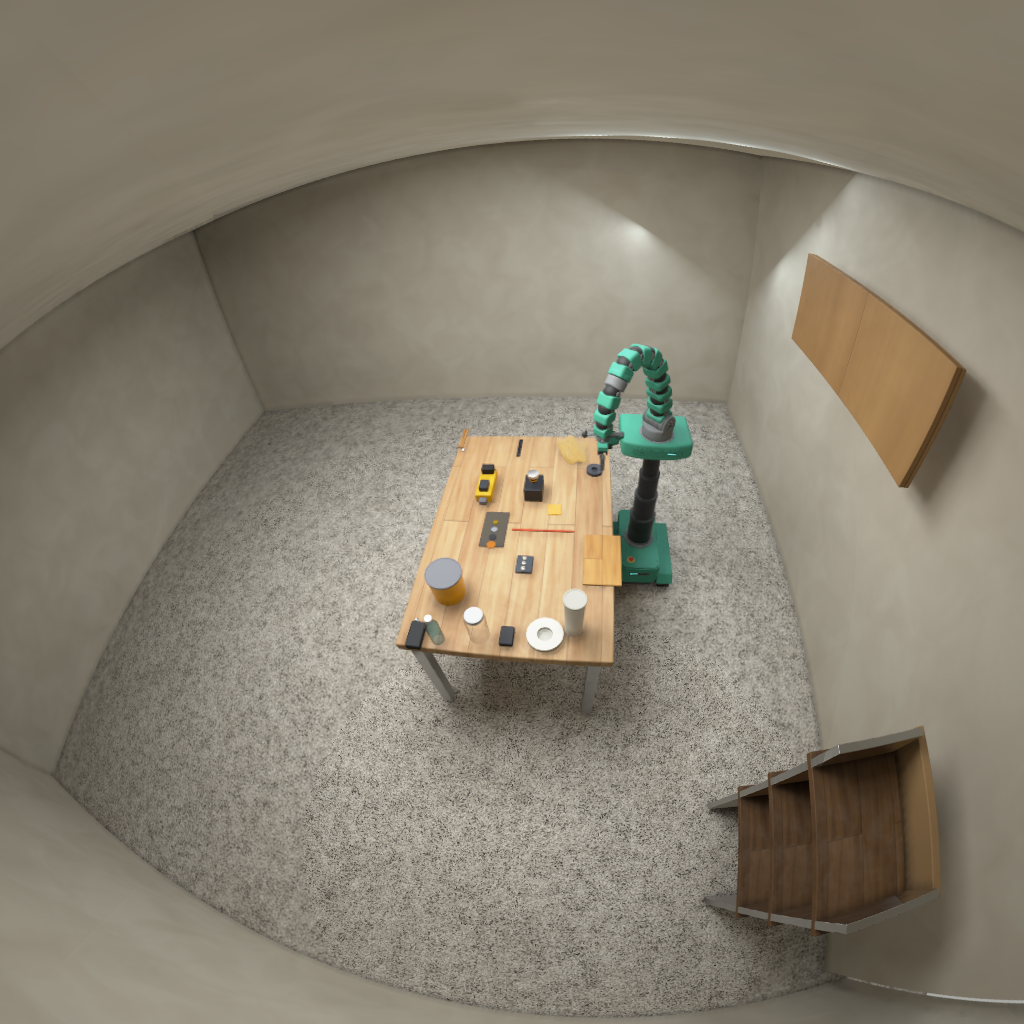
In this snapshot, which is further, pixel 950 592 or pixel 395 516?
pixel 395 516

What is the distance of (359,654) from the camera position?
2.66 m

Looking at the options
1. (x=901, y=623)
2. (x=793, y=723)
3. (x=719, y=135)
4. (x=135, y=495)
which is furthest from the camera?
(x=135, y=495)

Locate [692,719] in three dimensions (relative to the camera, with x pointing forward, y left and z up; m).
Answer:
(2.164, -1.027, -1.181)

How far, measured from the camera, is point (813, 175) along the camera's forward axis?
1.72m

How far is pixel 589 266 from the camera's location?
11.305ft

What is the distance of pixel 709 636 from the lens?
98.85 inches

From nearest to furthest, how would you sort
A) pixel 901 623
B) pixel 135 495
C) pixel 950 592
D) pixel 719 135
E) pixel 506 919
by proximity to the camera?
pixel 950 592 → pixel 719 135 → pixel 901 623 → pixel 506 919 → pixel 135 495

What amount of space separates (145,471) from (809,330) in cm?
547.3

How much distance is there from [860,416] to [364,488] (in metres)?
3.69

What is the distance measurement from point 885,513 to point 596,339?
121.12 inches

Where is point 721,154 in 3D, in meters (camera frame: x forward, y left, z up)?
(2.454, -1.711, 2.920)

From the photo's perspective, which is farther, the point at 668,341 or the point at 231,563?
the point at 668,341

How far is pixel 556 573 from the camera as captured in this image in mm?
2036

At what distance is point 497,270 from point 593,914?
4.70 m

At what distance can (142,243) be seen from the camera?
145.5 centimetres

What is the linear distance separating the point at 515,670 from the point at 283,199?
181.16 inches

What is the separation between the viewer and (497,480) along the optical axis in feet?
8.27

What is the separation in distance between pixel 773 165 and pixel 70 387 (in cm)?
597.4

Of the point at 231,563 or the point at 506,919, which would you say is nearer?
the point at 506,919

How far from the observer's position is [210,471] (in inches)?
166.48

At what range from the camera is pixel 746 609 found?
2.60 meters

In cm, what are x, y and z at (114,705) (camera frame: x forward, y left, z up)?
(231.2, 328.4, -159.9)
